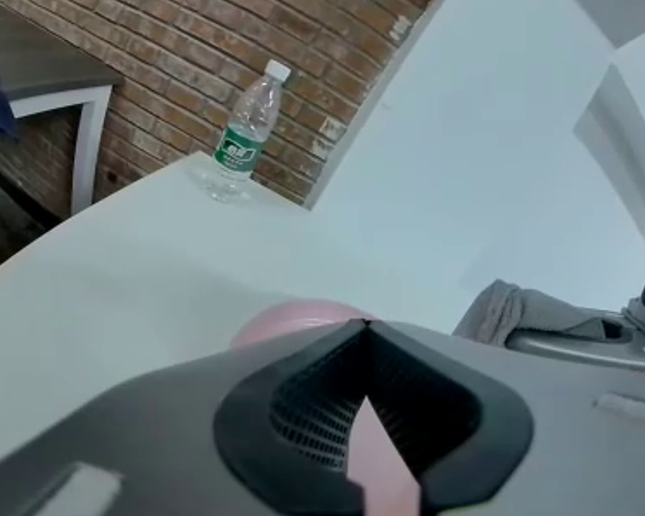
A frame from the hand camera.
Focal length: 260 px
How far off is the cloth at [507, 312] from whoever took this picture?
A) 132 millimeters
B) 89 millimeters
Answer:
A)
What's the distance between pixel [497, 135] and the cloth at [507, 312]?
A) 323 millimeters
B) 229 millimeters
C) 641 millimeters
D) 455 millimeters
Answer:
D)
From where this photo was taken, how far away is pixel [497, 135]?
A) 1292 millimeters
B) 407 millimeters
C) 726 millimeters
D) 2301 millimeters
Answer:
B)
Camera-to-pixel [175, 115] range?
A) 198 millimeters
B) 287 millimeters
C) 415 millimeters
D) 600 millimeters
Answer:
D)
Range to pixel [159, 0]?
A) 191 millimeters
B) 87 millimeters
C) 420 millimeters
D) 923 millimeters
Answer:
C)
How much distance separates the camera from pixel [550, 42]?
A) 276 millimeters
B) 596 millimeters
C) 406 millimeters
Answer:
A)
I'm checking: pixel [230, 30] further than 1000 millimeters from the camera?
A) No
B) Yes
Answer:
A)
